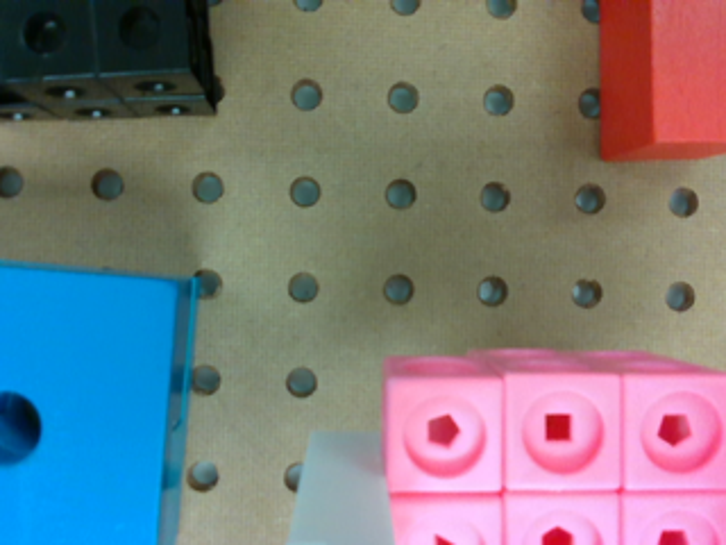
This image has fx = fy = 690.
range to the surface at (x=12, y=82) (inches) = 5.6
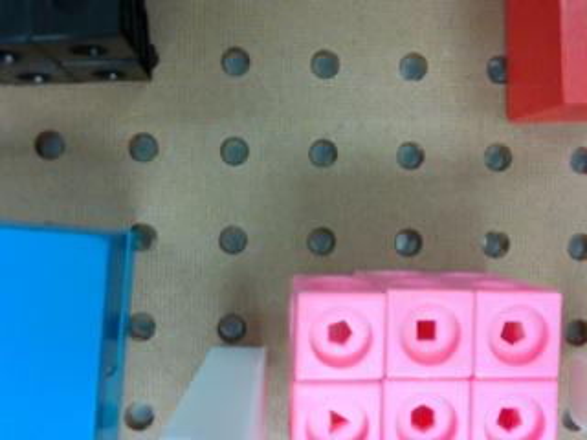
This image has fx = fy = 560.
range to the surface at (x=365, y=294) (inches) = 4.8
